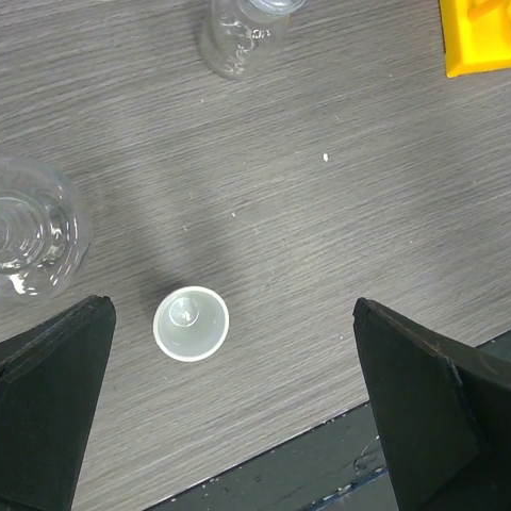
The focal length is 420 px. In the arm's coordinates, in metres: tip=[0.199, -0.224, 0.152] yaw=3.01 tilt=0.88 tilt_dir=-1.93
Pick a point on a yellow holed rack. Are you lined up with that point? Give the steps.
Yellow holed rack: at (491, 34)
Going straight down, the gripper lands at: (180, 278)
Offset right in the image ≈ 0.232 m
Offset up in the image ≈ 0.182 m
Image right, in the arm's axes = (cos(yaw), sin(yaw)) = (cos(3.01), sin(3.01)) = (-0.991, 0.131)
Image up, in the arm's axes = (-sin(yaw), cos(yaw)) = (-0.131, -0.991)
Move = offset right * image right + offset up * image up = 0.232 * (-0.991, 0.131) + 0.182 * (-0.131, -0.991) = (-0.254, -0.150) m
Target = tip + move = (0.199, -0.224) + (-0.254, -0.150) = (-0.055, -0.374) m
Distance to move = sqrt((-0.254)^2 + (-0.150)^2) = 0.295 m
Lined up (within 0.02 m)? 0.295 >= 0.02, so no
